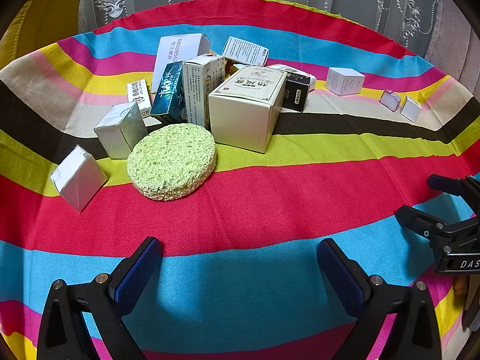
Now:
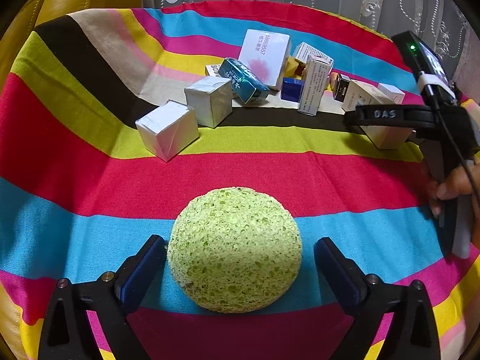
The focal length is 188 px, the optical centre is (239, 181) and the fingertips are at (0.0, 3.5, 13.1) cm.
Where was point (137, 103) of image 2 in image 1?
[63, 138]
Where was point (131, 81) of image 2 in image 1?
[56, 118]
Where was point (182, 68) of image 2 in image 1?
[107, 91]
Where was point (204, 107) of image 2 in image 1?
[118, 140]
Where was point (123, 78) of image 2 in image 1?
[47, 118]
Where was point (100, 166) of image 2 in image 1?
[36, 205]
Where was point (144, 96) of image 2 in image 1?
[69, 130]
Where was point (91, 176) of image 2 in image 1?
[30, 215]
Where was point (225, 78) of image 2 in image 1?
[135, 100]
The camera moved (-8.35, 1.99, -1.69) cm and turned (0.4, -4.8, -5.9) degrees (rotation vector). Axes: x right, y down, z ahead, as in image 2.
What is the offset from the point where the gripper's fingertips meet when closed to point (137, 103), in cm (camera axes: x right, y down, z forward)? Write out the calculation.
Same point in image 1: (63, 138)
Lens distortion: too large to triangulate
Depth by eye ≈ 19.4 cm
Right of the camera ≈ -12.7 cm
Down from the camera ≈ -9.7 cm
From the fingertips = (right, down, depth) - fingertips = (-12.7, -9.7, 19.4) - (0.0, 3.5, 13.1) = (-12.7, -13.2, 6.3) cm
Between the fingers? no
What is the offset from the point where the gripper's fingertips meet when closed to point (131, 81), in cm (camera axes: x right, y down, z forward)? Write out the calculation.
Same point in image 1: (56, 118)
Lens distortion: too large to triangulate
Depth by eye ≈ 18.4 cm
Right of the camera ≈ -13.7 cm
Down from the camera ≈ -12.7 cm
From the fingertips = (right, down, depth) - fingertips = (-13.7, -12.7, 18.4) - (0.0, 3.5, 13.1) = (-13.7, -16.2, 5.3) cm
Between the fingers? no
